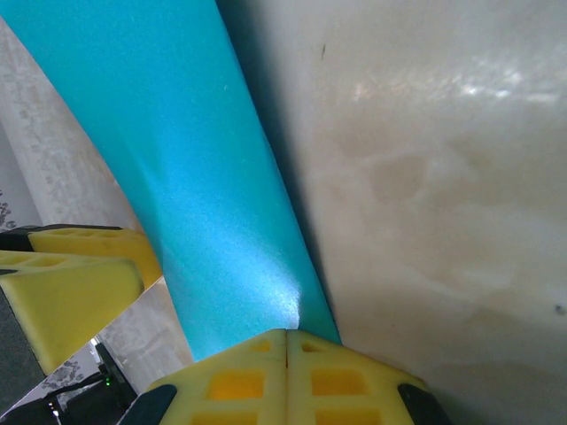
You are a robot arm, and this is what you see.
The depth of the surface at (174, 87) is 0.084 m.
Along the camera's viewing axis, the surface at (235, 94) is 0.070 m out.
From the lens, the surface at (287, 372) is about 0.068 m away.
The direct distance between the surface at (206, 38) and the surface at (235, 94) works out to 0.013 m.
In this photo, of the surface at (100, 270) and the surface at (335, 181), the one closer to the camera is the surface at (335, 181).
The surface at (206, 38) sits 0.069 m from the camera.
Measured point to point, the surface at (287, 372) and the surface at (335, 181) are 0.038 m apart.
